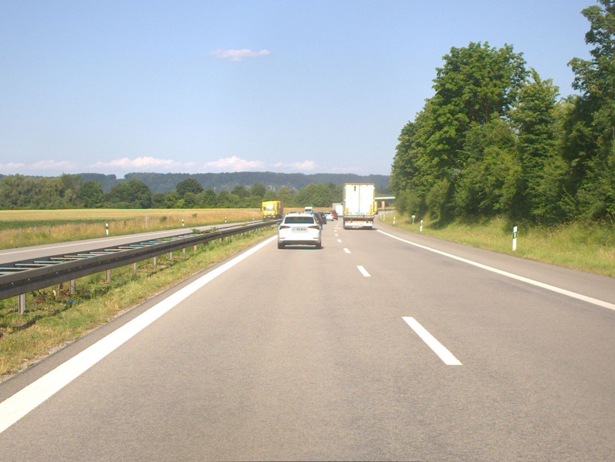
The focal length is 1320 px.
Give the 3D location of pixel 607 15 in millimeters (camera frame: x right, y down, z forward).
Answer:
(11876, -8450, 52079)

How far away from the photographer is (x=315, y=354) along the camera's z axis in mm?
14112

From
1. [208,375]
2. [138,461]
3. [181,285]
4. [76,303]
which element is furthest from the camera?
[181,285]

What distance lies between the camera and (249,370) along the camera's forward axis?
495 inches

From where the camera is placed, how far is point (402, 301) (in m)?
22.5

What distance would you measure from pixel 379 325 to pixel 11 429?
9.12 m

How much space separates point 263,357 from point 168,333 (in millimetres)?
2937

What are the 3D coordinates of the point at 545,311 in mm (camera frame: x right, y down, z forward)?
(3675, 1237, 20355)

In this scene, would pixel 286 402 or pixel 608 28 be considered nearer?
pixel 286 402

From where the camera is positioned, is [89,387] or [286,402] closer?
[286,402]

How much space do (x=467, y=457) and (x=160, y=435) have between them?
2.13m

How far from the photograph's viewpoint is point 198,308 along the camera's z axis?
20318 mm

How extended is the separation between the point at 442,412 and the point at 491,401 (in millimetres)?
640

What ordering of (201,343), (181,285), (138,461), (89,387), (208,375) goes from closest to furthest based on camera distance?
(138,461) → (89,387) → (208,375) → (201,343) → (181,285)

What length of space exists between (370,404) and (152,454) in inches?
104

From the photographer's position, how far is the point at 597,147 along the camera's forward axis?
56804 millimetres

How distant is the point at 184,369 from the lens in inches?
497

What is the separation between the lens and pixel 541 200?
72.6m

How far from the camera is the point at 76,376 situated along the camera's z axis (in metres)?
12.1

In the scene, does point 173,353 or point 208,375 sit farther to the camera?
point 173,353

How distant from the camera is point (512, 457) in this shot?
8344 mm

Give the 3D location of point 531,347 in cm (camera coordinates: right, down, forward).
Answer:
(256, 132, 1502)

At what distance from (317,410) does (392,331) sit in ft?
22.0
